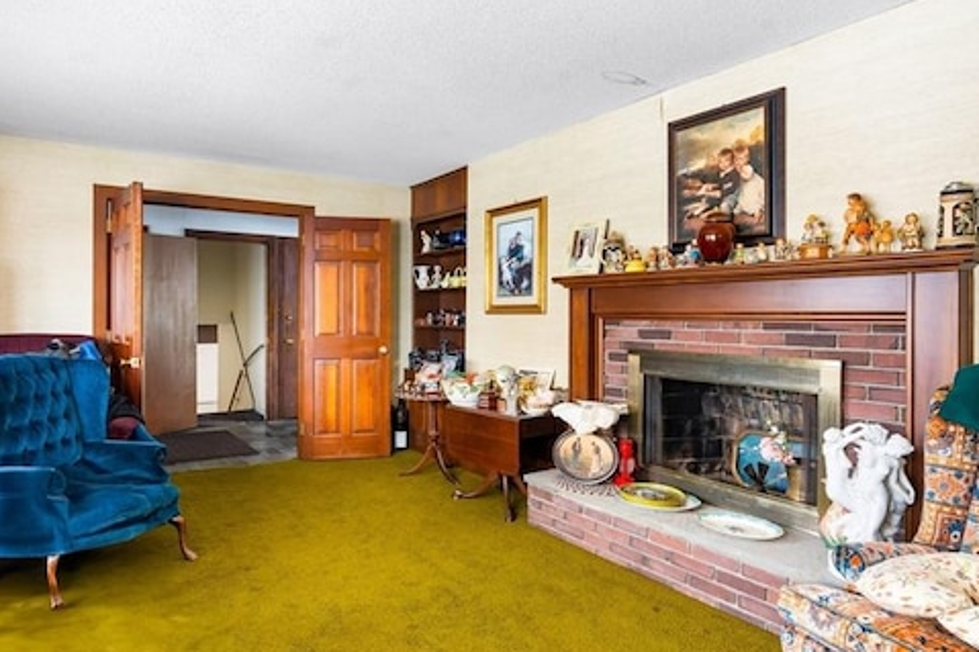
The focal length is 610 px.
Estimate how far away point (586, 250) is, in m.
3.713
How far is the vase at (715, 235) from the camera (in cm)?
289.0
